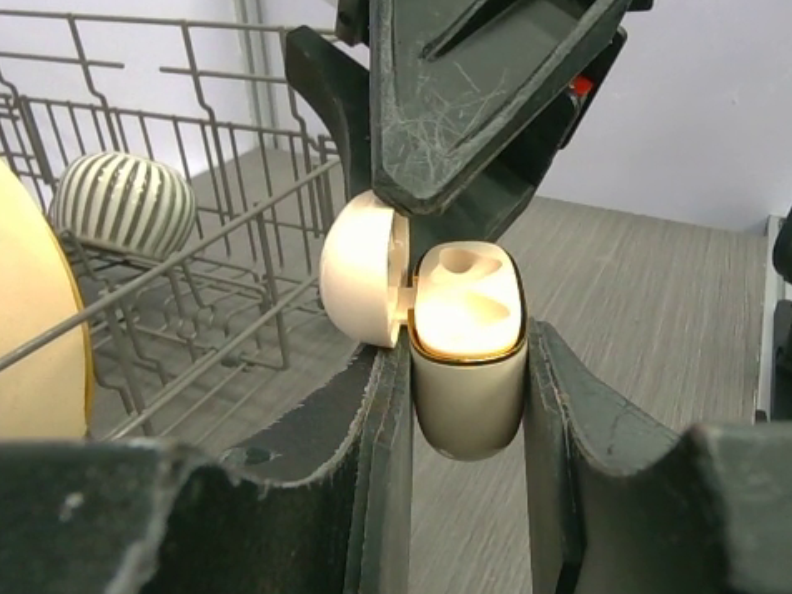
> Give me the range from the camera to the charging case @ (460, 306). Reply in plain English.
Measured from the camera, the charging case is 12.1cm away.
